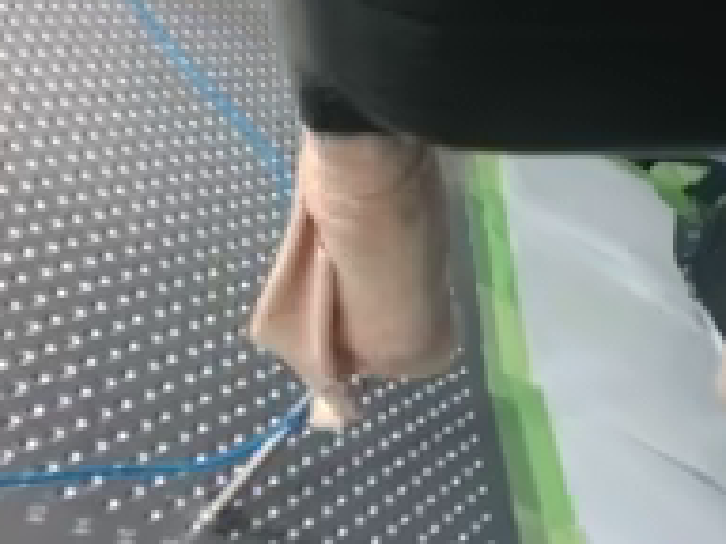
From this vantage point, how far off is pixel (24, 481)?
Roughly 521 mm from the viewpoint.

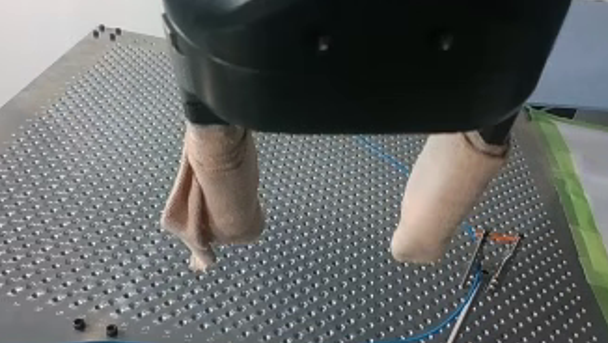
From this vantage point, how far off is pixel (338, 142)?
Roughly 853 mm from the viewpoint.

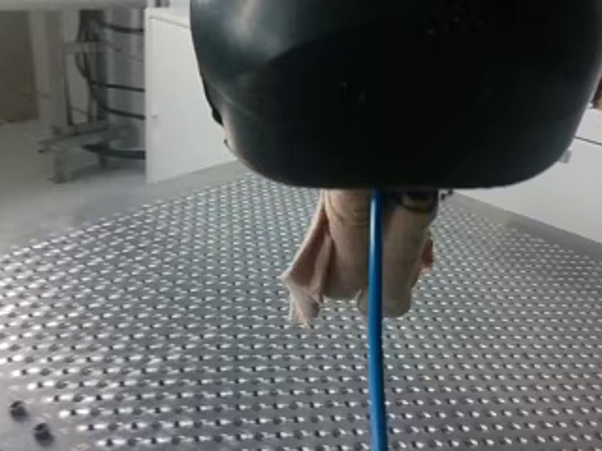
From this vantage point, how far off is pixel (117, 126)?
Roughly 2407 mm from the viewpoint.

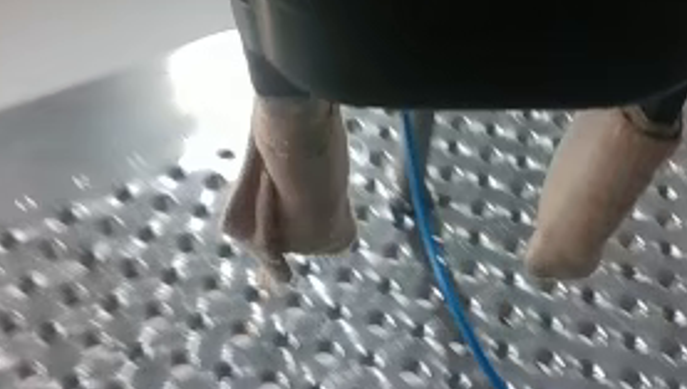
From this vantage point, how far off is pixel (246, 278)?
Roughly 260 mm from the viewpoint.

